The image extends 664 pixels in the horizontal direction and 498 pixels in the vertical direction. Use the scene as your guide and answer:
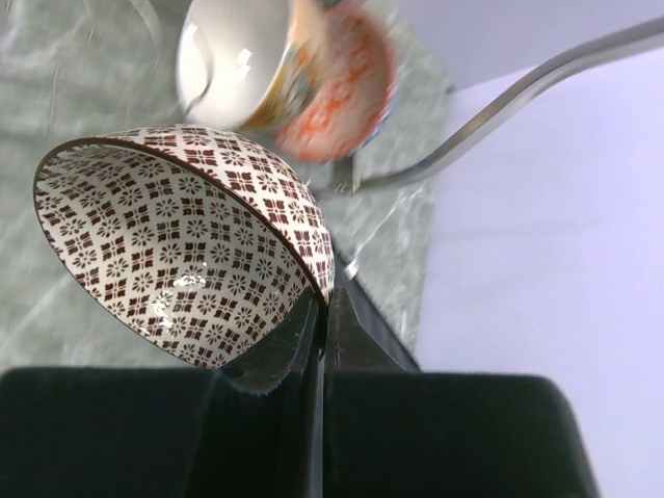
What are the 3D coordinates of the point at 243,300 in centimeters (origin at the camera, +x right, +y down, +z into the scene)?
(-4.1, 2.4, 19.0)

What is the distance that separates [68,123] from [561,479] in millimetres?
324

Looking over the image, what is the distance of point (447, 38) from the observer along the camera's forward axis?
59.0 centimetres

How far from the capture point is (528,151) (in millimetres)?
575

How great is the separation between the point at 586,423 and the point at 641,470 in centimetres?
5.8

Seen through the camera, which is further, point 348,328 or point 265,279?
point 265,279

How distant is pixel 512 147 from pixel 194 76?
472mm

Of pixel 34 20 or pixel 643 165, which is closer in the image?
pixel 34 20

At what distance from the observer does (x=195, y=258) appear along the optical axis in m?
0.191

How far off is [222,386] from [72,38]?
325mm

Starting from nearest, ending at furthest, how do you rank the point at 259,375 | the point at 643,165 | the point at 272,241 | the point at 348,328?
1. the point at 259,375
2. the point at 348,328
3. the point at 272,241
4. the point at 643,165

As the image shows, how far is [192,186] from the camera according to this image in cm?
17.1

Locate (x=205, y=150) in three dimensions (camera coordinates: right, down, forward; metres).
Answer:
(-0.037, -0.029, 0.120)

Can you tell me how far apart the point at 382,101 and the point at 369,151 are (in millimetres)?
204

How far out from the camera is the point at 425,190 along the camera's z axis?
23.74 inches

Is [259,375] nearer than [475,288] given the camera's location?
Yes

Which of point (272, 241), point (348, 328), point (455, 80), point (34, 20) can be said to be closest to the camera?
point (348, 328)

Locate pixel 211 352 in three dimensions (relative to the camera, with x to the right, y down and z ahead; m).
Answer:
(-0.055, 0.047, 0.186)

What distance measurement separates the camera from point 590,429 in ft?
1.422

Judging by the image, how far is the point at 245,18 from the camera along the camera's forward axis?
281mm

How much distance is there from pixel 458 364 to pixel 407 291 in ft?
0.392

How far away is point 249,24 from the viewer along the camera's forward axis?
0.281 metres

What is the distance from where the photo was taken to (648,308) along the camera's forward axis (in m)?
0.430
